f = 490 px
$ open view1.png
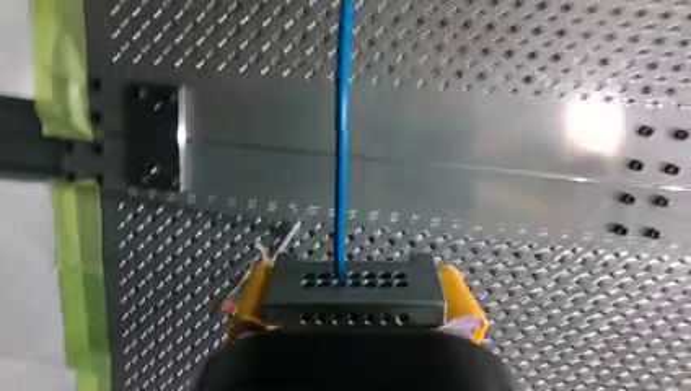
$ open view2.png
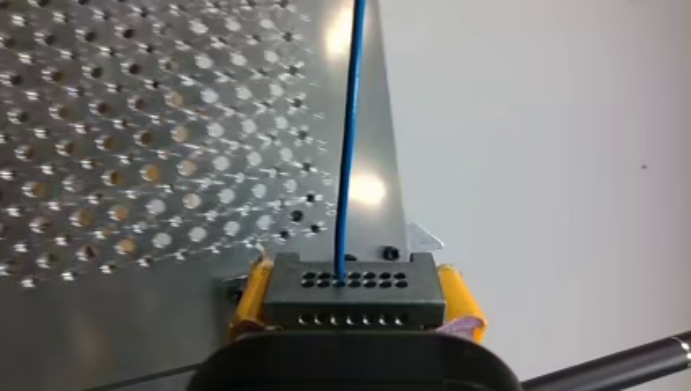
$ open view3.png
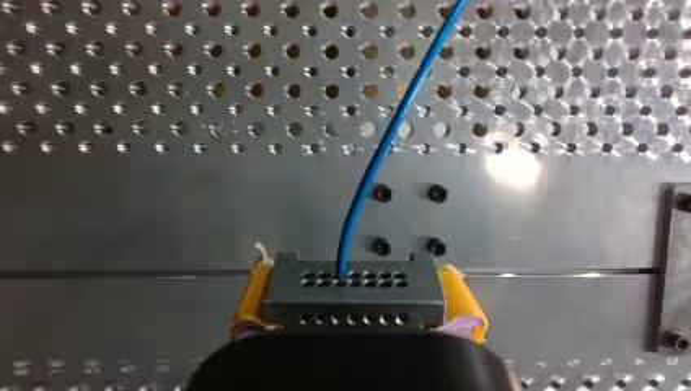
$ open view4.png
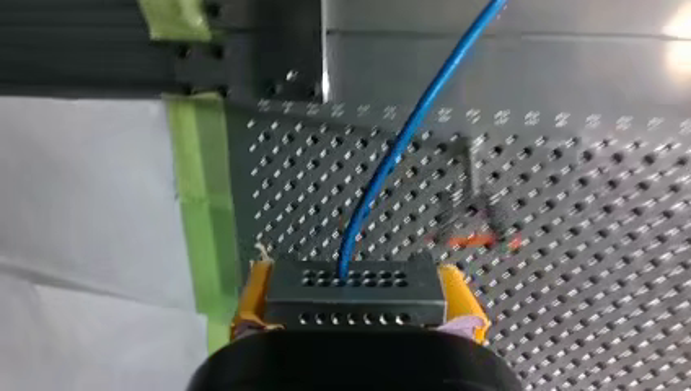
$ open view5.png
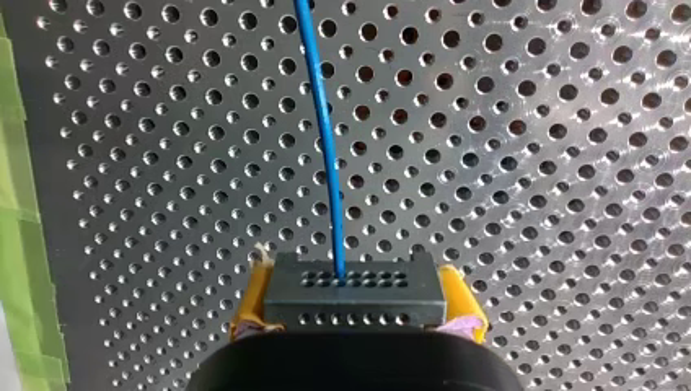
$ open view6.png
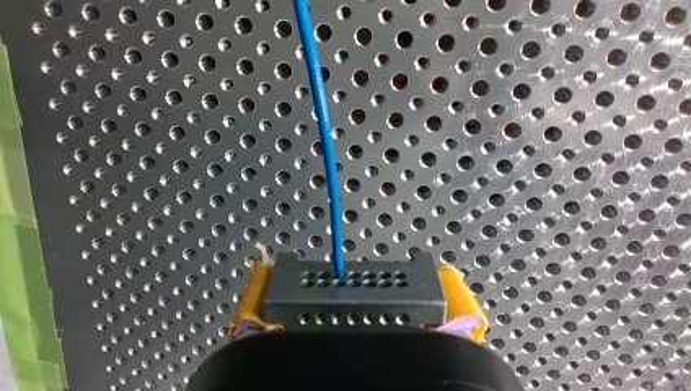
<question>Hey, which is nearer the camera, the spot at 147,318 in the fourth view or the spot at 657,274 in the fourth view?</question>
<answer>The spot at 657,274 in the fourth view</answer>
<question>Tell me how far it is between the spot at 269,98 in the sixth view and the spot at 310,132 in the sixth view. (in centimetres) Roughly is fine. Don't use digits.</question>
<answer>Three centimetres</answer>
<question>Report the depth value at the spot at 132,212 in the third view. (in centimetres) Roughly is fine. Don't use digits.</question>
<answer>Twenty-seven centimetres</answer>
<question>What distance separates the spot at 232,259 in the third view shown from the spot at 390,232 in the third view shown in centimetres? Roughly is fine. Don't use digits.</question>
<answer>Nine centimetres</answer>
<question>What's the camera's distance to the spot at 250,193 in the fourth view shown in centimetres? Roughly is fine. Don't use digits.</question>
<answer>Forty-two centimetres</answer>
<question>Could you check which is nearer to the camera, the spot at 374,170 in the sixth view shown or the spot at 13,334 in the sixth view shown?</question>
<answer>The spot at 374,170 in the sixth view shown</answer>
